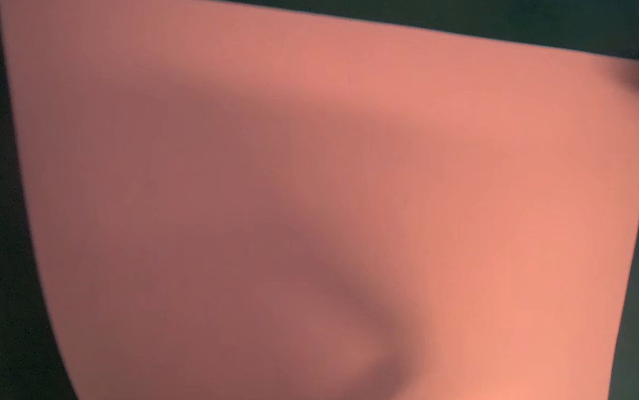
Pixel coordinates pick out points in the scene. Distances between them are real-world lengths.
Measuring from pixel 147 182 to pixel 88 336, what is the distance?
0.117 ft

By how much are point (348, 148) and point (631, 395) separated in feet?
0.551

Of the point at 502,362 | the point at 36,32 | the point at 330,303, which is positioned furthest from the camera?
the point at 502,362

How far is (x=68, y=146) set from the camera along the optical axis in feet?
0.256

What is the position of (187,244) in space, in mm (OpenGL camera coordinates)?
(-31, -11, -87)

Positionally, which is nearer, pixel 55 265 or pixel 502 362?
pixel 55 265

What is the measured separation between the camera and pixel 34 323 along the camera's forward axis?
0.077m

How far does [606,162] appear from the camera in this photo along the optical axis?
12.8cm

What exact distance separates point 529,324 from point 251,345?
3.82 inches

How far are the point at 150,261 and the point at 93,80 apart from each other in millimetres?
37

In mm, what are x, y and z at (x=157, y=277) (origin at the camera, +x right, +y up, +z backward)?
(-38, -18, -85)

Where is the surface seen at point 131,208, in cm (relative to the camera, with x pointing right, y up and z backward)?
(-4.2, -0.3, -8.2)

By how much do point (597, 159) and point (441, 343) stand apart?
79 millimetres

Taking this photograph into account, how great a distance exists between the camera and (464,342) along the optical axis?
0.374ft

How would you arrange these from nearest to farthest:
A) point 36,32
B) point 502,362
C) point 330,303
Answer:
point 36,32 < point 330,303 < point 502,362

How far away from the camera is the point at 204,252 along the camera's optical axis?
88 mm

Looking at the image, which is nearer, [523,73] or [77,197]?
[77,197]

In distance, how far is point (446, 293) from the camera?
0.363 ft

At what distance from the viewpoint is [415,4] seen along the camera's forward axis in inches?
4.04

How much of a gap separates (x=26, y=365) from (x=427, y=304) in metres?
0.104

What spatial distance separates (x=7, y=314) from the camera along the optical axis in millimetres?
75

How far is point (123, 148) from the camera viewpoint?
81 mm
